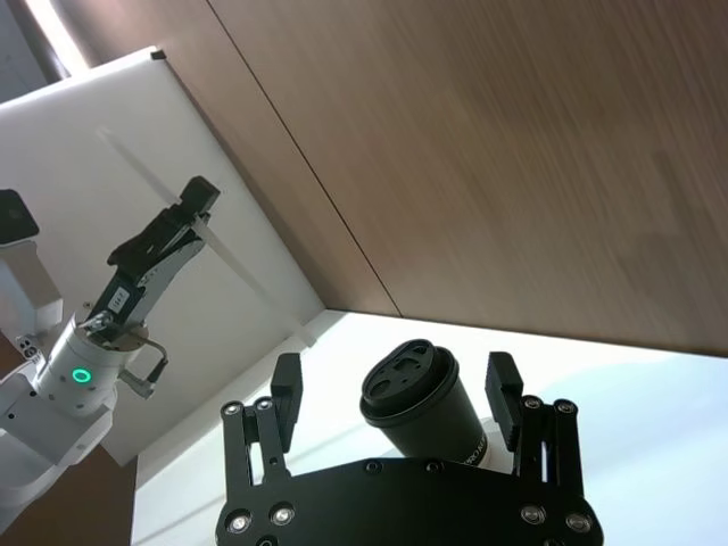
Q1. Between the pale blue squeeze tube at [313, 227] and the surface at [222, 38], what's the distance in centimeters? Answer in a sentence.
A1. I can't spot any pale blue squeeze tube.

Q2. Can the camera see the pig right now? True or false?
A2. False.

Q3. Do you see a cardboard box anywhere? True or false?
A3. False.

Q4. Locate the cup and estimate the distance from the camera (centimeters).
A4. [427, 398], 33.6 cm

